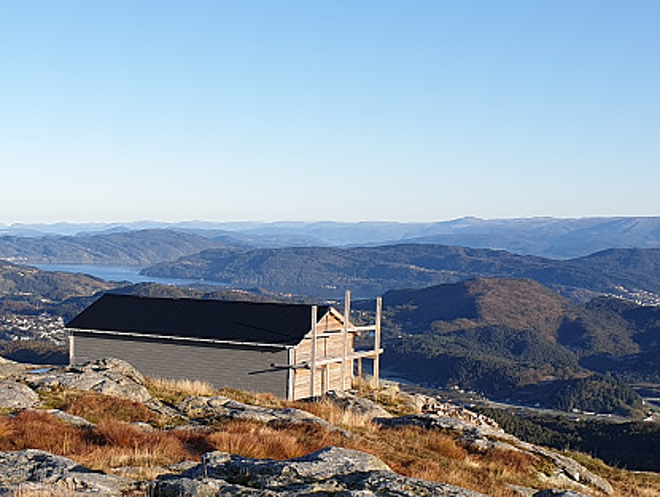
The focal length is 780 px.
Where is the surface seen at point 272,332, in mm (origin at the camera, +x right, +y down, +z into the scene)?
(-3191, 4663, 42184)

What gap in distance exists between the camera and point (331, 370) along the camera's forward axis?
44559mm

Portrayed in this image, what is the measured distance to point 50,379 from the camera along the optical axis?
23632 millimetres

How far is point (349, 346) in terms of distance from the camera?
46.8 m

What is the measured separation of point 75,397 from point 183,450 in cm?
855

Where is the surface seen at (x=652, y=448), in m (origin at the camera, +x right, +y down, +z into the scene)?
(30.50, 19.99, 81.17)

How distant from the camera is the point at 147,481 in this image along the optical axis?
1038cm

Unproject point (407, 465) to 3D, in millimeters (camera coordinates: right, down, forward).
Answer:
(1519, 4445, 15896)

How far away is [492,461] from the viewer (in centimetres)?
1938

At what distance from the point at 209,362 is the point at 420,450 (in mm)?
24249

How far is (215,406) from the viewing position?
2281 centimetres

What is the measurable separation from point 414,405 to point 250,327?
11667 mm

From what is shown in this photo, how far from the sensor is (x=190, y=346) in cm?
4269

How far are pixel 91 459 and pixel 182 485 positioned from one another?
248 cm

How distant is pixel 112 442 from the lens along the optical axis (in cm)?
1349

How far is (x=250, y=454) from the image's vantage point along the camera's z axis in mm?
14130

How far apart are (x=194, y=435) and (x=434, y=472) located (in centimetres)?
482
